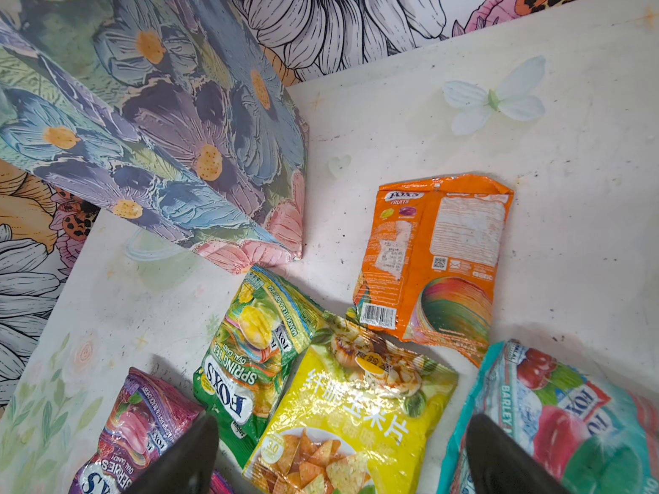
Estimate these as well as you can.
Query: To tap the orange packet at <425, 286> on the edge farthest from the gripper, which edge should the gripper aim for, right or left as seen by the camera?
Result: Right.
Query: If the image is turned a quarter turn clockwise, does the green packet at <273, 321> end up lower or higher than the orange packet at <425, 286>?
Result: Higher.
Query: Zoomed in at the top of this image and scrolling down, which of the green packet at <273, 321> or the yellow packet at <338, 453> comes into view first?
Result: The green packet.
